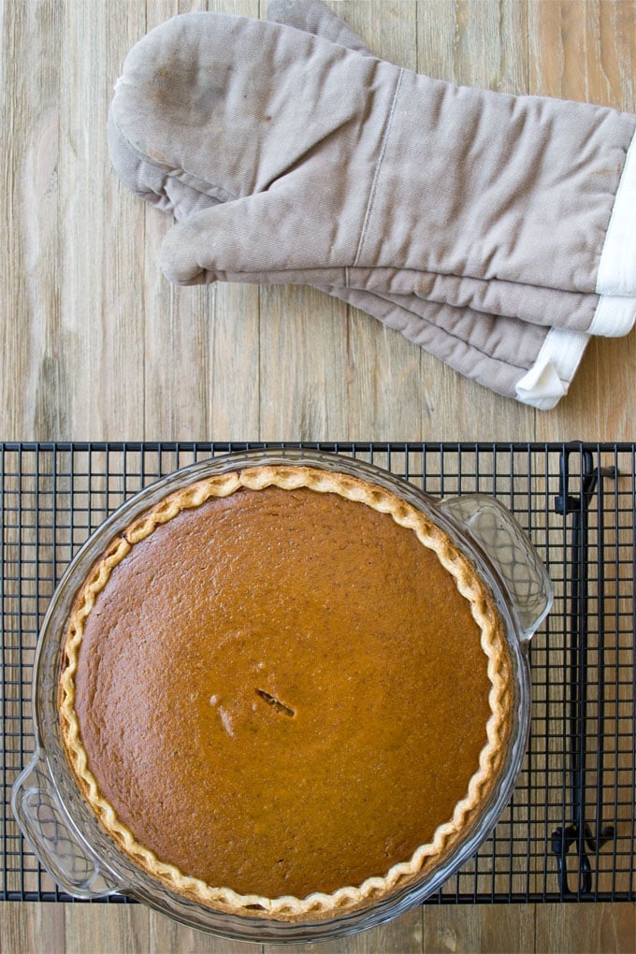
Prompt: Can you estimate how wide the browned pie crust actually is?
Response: 7.9 inches

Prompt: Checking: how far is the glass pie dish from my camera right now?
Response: 23.4 inches

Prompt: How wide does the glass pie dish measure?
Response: 10.7 inches

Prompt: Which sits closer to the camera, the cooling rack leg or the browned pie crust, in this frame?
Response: the browned pie crust

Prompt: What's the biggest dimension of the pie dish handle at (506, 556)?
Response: 2.7 inches

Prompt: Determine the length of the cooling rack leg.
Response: 9.6 inches

